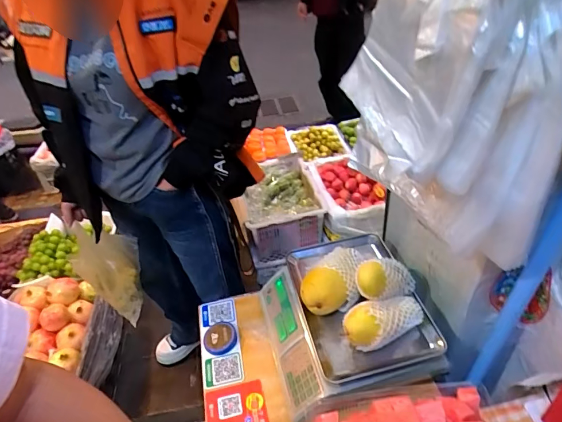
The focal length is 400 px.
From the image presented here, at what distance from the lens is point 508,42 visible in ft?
1.437

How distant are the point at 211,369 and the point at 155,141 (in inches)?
20.72

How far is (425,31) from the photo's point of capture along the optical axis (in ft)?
1.696

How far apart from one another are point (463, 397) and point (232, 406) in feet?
1.553

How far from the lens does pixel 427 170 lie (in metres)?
0.556

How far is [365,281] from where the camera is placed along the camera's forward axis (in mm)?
756

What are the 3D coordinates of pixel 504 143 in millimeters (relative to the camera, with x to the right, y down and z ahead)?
(276, -84, 490)

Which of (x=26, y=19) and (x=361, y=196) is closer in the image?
(x=26, y=19)

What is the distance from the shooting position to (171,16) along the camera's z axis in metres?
0.758

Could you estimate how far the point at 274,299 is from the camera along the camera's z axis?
983 mm

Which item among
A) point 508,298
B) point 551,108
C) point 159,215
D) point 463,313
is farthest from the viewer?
point 159,215

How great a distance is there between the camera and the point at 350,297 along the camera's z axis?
0.804 m

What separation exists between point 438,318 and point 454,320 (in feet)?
0.267

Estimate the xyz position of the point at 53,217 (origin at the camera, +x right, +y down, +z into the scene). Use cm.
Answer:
(-110.4, 3.2, 192.5)

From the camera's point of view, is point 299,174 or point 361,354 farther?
point 299,174

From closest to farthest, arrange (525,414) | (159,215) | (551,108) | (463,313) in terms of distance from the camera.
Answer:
1. (551,108)
2. (525,414)
3. (463,313)
4. (159,215)

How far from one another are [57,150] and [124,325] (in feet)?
3.474

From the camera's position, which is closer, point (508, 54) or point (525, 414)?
point (508, 54)

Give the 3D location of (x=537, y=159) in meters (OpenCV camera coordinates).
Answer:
(0.310, -0.062, 0.479)

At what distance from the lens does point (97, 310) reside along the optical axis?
4.919ft

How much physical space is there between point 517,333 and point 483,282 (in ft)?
0.493

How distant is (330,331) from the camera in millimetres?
834

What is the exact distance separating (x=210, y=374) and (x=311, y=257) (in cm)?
35.8
